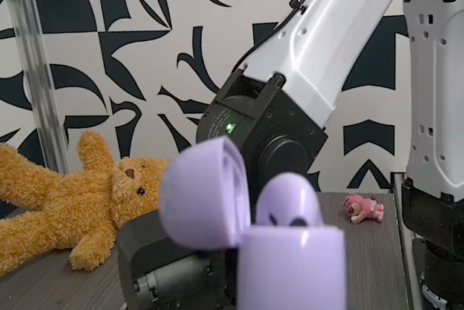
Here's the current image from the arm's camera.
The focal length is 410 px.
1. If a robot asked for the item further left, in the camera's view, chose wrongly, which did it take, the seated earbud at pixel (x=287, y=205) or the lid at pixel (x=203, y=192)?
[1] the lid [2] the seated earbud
2
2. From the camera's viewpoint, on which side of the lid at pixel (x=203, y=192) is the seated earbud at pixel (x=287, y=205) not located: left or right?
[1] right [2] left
2
